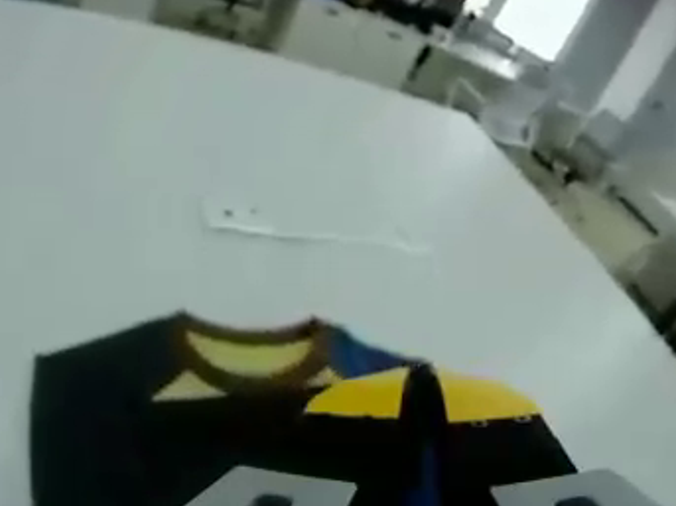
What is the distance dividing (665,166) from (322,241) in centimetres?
509.4

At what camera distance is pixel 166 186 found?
0.441 meters

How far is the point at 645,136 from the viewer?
3.948m

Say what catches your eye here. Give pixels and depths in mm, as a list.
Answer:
- collar [253,359]: 329 mm

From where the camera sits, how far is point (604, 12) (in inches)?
124.14

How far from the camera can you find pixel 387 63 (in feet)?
7.438

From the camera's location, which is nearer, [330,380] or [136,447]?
[136,447]

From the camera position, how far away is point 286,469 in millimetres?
74

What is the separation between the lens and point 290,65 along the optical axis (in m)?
0.883

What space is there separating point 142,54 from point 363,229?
1.739 feet

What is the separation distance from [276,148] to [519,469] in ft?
1.880

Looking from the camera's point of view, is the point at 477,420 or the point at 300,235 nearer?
the point at 477,420

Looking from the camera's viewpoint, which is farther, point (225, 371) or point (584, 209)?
point (584, 209)

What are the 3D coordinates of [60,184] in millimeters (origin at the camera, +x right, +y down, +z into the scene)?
(-300, -59, 370)

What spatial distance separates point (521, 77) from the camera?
214.8 cm

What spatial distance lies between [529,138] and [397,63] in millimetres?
929

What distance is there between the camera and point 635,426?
40.4cm

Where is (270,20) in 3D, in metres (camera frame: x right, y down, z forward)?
(-0.508, -1.514, 2.471)
